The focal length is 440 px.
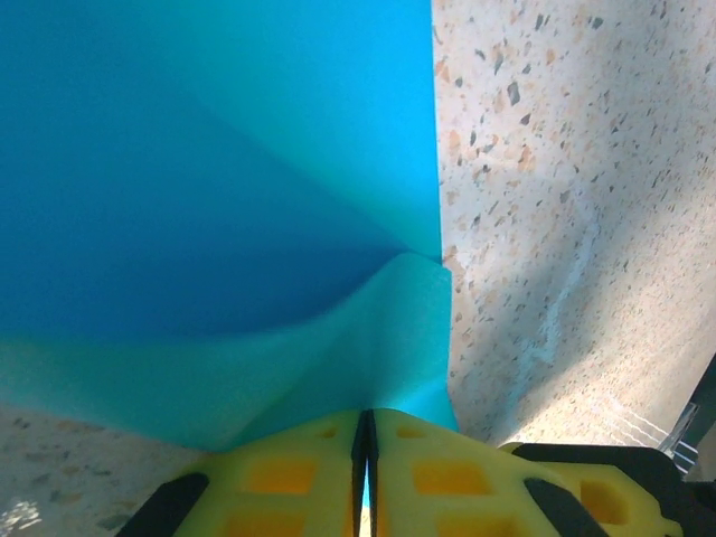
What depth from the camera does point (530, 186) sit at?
0.325 ft

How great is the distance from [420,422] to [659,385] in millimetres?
333

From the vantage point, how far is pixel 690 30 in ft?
0.39

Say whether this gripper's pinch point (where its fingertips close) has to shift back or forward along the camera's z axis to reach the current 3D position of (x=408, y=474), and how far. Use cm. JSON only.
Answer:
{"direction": "back", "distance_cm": 2.9}

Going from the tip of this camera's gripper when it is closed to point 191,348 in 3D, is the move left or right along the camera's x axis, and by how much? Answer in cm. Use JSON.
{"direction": "left", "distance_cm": 2.4}

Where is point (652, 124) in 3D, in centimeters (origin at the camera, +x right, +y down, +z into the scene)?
(8.7, -4.2, 12.7)

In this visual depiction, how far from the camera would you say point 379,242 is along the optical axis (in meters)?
0.07

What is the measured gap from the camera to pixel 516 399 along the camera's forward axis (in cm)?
14.7

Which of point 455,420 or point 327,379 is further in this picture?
point 455,420

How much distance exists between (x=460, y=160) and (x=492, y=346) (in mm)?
60

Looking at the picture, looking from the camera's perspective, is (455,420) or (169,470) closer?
(169,470)

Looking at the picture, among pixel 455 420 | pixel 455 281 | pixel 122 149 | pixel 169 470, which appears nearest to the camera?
pixel 122 149

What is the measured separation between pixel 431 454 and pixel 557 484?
0.73 inches

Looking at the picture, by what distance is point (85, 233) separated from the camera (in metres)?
0.05

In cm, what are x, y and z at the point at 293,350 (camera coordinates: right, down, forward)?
(-1.0, 1.4, 7.1)

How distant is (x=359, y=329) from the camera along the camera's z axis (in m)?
0.08

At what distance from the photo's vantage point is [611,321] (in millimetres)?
180

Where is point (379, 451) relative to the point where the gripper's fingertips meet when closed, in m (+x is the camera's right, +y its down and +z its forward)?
(0.002, -0.004, -0.022)

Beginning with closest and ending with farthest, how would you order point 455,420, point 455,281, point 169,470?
point 169,470
point 455,281
point 455,420

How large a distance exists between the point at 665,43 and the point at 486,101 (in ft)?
0.24

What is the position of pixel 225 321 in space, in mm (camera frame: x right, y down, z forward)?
(-19, 8, 61)

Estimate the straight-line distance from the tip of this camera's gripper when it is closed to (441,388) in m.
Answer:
0.02

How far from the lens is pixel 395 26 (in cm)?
6.0

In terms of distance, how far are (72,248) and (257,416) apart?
0.131ft

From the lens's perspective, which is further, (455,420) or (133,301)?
(455,420)

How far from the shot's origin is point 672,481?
10.5 cm
